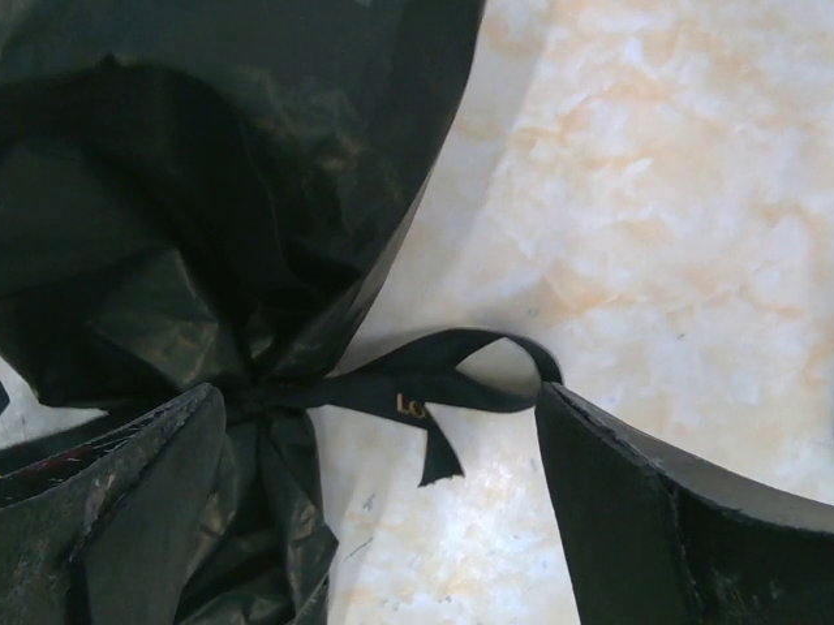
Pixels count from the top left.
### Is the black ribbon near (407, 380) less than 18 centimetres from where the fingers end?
yes

